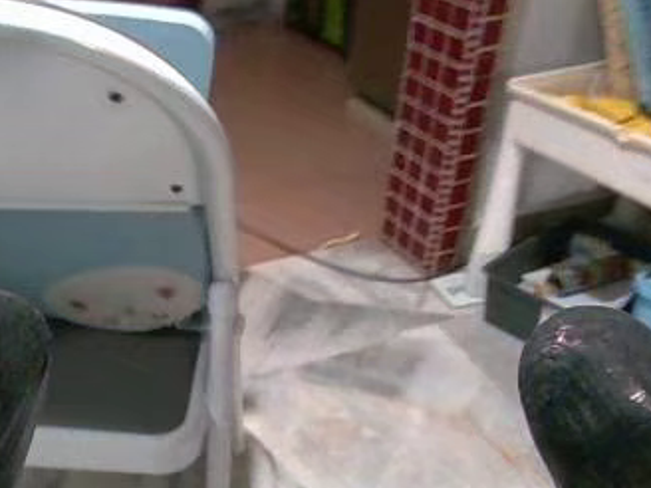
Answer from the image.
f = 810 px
Seen from the camera, the spot at <292, 395> lies at a depth of 1.3 meters.
As far as I can tell, the spot at <636, 352> is 0.1 meters from the camera.
Along the camera's viewing axis, the spot at <413, 479> is 1.1 meters out.
For the spot at <648, 153> versus the spot at <646, 54>, the deeper object is the spot at <646, 54>.
The spot at <612, 266> has a depth from the camera of 1.5 meters.
Going straight from the spot at <646, 54> to the spot at <266, 409> covers 0.8 meters.
The z-distance from the camera to the spot at <266, 409> is 1.2 meters.
The straight-line distance between the spot at <413, 479> and the spot at <636, 352> is 1.1 meters.
